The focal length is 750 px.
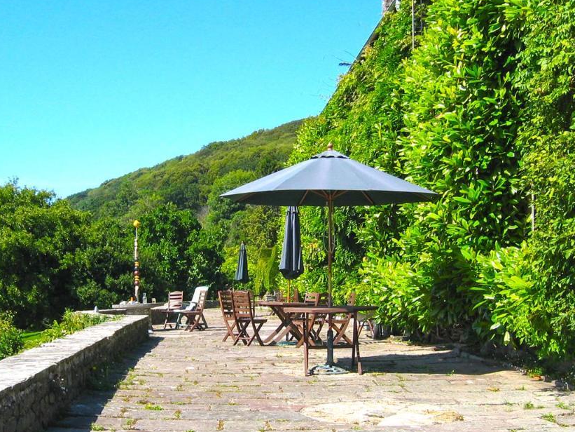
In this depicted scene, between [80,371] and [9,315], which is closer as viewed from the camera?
[80,371]

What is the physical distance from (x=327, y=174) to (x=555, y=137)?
2.66 meters

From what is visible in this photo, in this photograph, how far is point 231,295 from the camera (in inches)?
514

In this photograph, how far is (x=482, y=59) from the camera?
8.29 m

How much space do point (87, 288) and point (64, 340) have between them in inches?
727

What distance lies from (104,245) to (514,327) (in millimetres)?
21408

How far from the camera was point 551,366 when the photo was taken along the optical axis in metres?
7.69

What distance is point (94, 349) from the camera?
7761mm

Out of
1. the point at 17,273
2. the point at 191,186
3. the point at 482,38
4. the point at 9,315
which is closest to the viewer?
the point at 482,38

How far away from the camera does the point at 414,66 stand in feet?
32.1

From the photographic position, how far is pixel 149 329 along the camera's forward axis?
16.7m

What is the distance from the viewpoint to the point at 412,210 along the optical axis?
9.82 metres

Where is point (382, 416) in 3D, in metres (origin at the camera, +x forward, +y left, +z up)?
(6.00, -0.76, -1.60)

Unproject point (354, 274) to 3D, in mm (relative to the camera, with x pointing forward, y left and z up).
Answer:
(12838, -1133, -1000)

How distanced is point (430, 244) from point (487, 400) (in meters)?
2.55

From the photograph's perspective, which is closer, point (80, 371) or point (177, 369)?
point (80, 371)

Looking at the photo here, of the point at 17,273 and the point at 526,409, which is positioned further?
the point at 17,273

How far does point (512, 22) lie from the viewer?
304 inches

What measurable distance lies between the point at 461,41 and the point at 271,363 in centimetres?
459

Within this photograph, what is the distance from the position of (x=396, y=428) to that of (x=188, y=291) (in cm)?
2774

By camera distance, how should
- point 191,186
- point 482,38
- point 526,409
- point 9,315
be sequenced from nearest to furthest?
point 526,409, point 482,38, point 9,315, point 191,186

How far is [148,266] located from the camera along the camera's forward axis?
29.0 metres

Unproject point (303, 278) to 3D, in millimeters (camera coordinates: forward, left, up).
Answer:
(15731, -335, -1315)
